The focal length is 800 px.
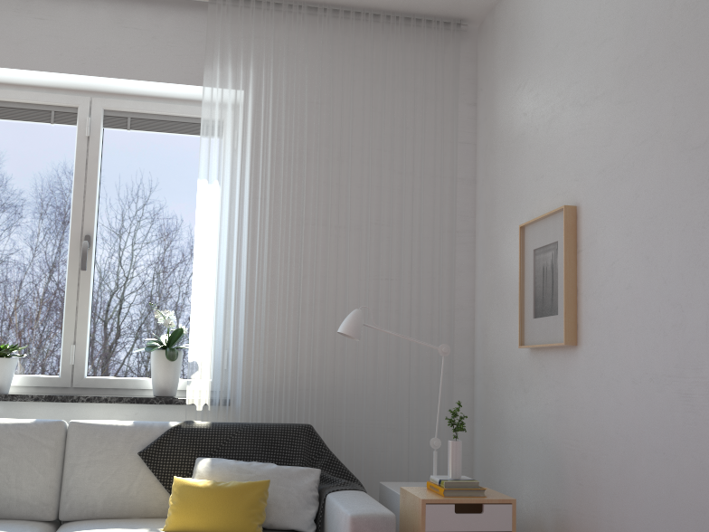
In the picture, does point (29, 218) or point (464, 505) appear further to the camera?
point (29, 218)

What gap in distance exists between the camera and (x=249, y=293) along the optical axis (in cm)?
378

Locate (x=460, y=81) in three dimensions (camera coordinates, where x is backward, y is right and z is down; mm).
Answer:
(-4209, 554, -959)

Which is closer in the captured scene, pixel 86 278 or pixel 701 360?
pixel 701 360

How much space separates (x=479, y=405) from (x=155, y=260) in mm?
1769

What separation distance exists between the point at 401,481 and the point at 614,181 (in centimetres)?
182

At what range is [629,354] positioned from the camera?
260 centimetres

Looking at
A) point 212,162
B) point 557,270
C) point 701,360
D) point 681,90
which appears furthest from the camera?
point 212,162

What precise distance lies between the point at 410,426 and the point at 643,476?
153cm

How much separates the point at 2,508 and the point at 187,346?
106 cm

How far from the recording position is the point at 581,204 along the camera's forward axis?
2992 millimetres

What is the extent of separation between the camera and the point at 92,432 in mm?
3318

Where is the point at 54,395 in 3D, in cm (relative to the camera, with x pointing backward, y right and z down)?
(-359, -135, 59)

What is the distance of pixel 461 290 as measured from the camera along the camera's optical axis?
4.06 meters

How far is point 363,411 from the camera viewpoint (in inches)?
150

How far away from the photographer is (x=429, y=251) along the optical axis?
156 inches

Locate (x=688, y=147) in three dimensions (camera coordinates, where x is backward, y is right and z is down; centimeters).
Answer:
(-235, 97, -35)

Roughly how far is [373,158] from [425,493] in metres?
1.75

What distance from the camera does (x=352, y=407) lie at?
3796 mm

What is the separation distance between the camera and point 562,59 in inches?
127

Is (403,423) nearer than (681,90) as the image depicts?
No

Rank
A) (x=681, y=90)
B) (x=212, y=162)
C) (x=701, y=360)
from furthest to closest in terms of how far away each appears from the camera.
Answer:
(x=212, y=162) > (x=681, y=90) > (x=701, y=360)

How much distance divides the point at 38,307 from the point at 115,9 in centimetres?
149
